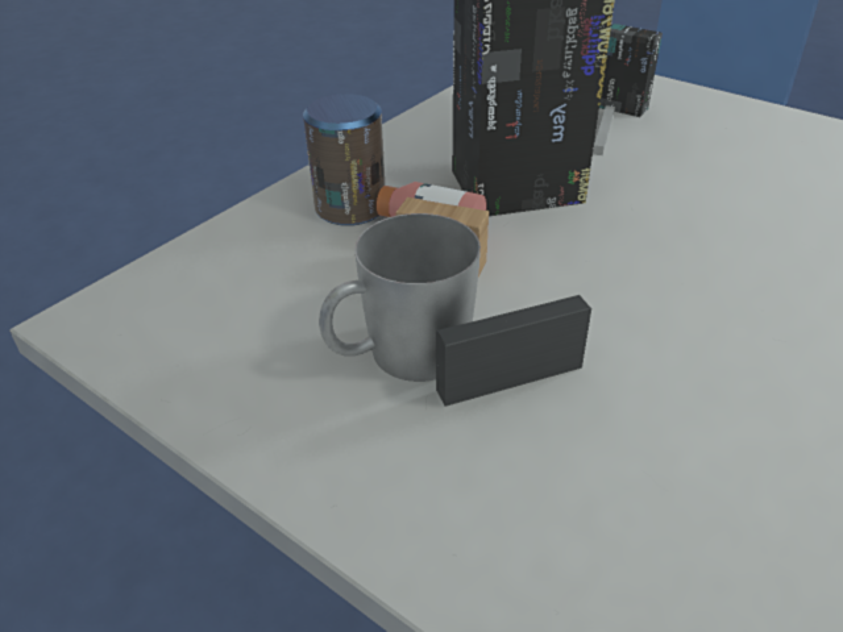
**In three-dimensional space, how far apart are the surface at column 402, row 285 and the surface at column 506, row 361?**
About 0.101 m

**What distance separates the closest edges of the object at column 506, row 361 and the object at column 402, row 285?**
About 0.006 m

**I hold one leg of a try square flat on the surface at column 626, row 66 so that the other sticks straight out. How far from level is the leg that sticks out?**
About 0 degrees

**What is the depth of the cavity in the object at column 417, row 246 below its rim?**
About 0.093 m

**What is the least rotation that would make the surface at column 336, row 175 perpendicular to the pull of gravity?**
About 90 degrees

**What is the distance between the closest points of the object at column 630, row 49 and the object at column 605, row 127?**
About 0.010 m

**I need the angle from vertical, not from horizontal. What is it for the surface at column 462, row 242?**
About 2 degrees

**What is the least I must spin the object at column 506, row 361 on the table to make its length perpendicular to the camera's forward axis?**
About 20 degrees

